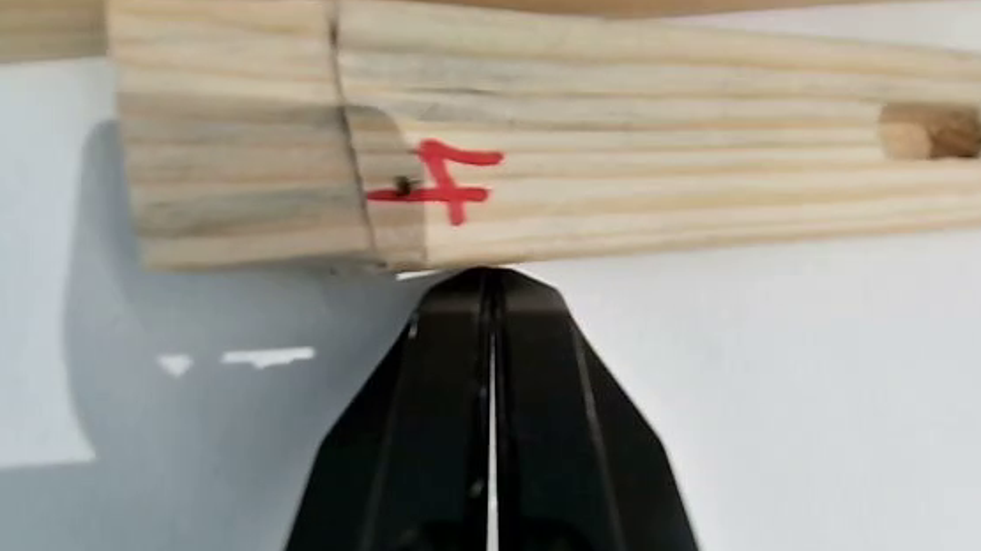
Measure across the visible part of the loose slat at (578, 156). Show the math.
True size: about 3.9 cm
Edge pixels: (578, 254), (580, 18)
Size in the image = sqrt((580 - 578)^2 + (254 - 18)^2) = 236 px
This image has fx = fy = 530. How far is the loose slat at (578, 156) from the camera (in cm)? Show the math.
Depth = focal length * true size / size in the image = 530 * 3.9 / 236 = 8.8 cm
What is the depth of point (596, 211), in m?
0.09
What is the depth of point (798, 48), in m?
0.10
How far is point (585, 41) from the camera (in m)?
0.09
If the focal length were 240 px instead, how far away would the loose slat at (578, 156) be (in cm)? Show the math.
Depth = focal length * true size / size in the image = 240 * 3.9 / 236 = 4.0 cm
